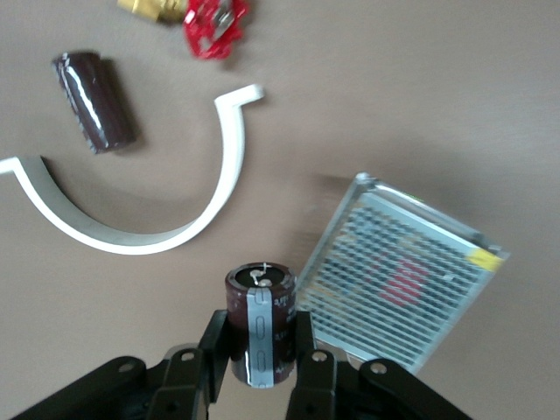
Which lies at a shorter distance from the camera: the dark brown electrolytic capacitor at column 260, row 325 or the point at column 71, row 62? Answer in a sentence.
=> In this photo, of the dark brown electrolytic capacitor at column 260, row 325 and the point at column 71, row 62, the one closer to the camera is the dark brown electrolytic capacitor at column 260, row 325.
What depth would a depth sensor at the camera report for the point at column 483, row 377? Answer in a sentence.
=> The picture puts the point at column 483, row 377 at a depth of 28.7 centimetres.
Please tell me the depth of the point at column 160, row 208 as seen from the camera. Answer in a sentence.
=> The z-distance from the camera to the point at column 160, row 208 is 26.1 centimetres.
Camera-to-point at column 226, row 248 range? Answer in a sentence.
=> The camera sees the point at column 226, row 248 at a depth of 26.7 centimetres.
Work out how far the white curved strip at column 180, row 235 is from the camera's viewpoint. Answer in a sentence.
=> The white curved strip at column 180, row 235 sits 24.1 centimetres from the camera.
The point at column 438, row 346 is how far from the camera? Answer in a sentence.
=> The depth at the point at column 438, row 346 is 28.1 centimetres.
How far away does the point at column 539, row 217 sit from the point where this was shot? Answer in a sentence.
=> From the lens, the point at column 539, row 217 is about 24.3 centimetres away.
